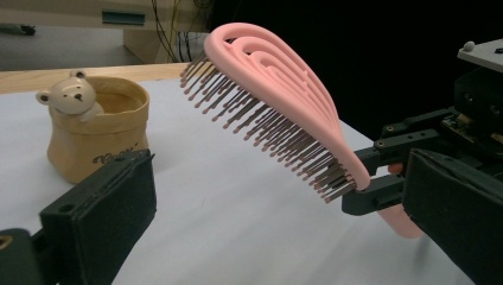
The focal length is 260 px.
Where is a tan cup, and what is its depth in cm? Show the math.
Location: (86, 144)
Edges: (48, 147), (149, 96)
Span in the image = √((149 − 48)² + (147 − 96)²) = 113 px
Physical span ≈ 9.7 cm
Distance from the camera = focal length × physical span / span in the image = 260 × 9.7 / 113 = 22.3 cm
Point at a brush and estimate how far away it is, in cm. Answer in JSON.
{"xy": [250, 81], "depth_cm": 10.1}
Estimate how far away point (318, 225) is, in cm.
28.5
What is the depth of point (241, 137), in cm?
37.4
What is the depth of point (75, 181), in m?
0.229
